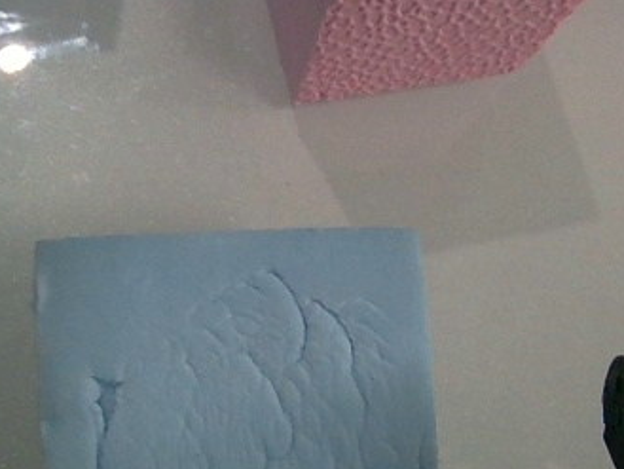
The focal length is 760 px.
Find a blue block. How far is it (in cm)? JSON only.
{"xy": [238, 390], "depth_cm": 10.8}
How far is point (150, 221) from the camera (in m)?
0.181
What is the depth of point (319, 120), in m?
0.191
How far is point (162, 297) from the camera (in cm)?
11.2
